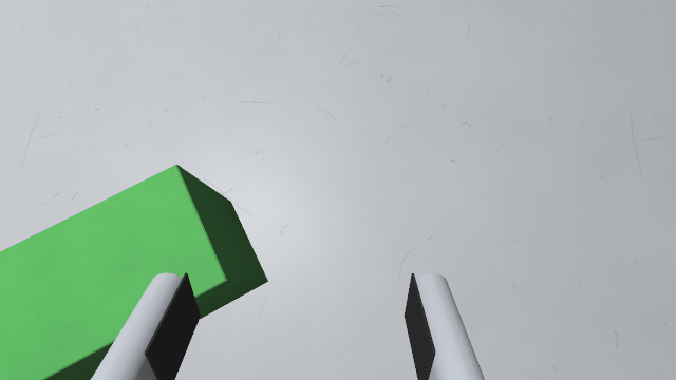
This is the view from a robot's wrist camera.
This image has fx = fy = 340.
Q1. How far are the fingers' ends from the block at 110,270? Measure in millimeters. A rough figure will do. Say it as you would aloud.
A1. Seventy-three millimetres.

Q2. What vertical correction in the tool frame aligns the tool tip with point 453,128? Measure in millimeters. A rough figure will do. Say it as you would aloud.
A2. Thirteen millimetres up.

Q3. alignment move for point 34,2? Measure in millimeters. A rough figure will do. Say it as you would aloud.
A3. Two hundred four millimetres left, seventy-seven millimetres up.

Q4. Check the distance from my fingertips to point 583,280. Measure in millimeters. A rough figure will do. Say it as you would aloud.
A4. One hundred fifty-eight millimetres.

Q5. Is point 453,128 on the gripper's right or left side?
A5. Right.

Q6. Teleop check — nudging the hand 200 millimetres forward, would it still be short of point 453,128? Yes or no?
A6. No.

